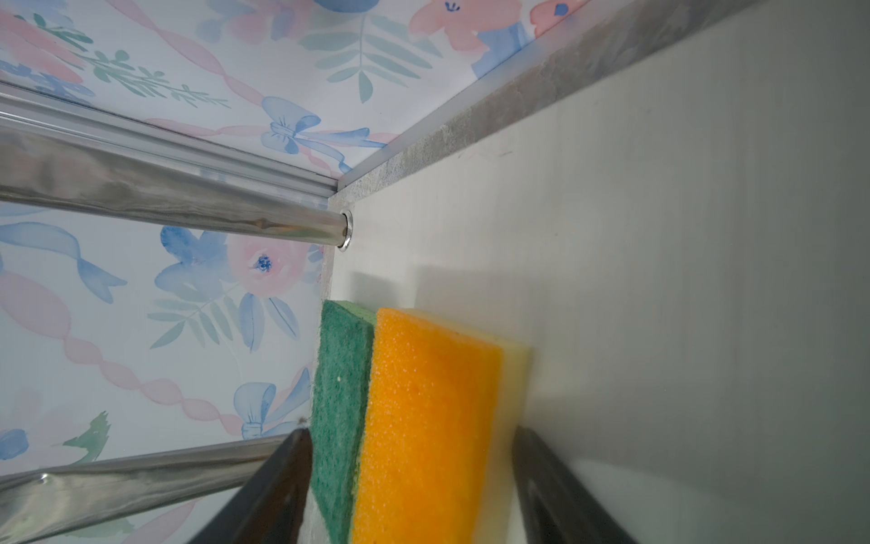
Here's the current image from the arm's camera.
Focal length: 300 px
If an editor dragged the two together until they overlapped, respecting occlusion by depth, which of the dark green sponge at [340, 399] or the yellow sponge at [448, 375] would stay fully visible?
1. the yellow sponge
2. the dark green sponge
1.
With equal real widths, which would appear narrower in the image: the dark green sponge at [340, 399] or the yellow sponge at [448, 375]?
1. the dark green sponge
2. the yellow sponge
1.
